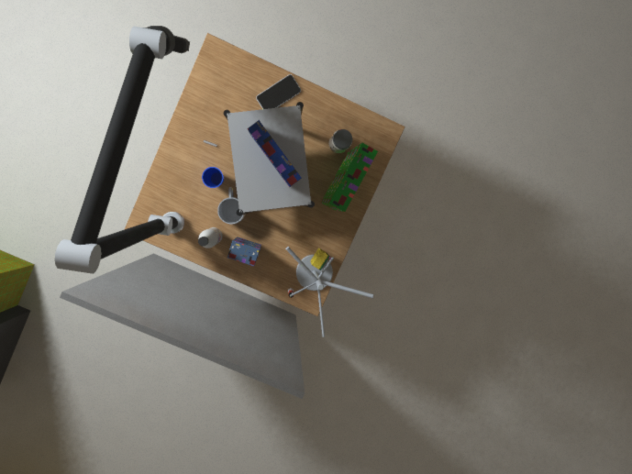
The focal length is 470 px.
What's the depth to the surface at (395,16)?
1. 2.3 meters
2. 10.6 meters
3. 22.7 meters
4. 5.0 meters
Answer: 1
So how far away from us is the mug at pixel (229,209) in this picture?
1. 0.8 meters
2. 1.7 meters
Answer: 2
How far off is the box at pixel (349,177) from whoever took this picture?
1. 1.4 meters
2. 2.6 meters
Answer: 1
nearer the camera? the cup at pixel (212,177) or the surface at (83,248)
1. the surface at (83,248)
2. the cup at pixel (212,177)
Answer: 1
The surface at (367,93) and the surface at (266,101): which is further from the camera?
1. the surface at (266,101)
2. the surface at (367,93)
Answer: 2
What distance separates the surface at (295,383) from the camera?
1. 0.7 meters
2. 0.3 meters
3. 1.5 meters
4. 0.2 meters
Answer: 3
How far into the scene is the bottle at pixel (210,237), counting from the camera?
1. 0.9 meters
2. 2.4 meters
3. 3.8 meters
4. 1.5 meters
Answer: 4
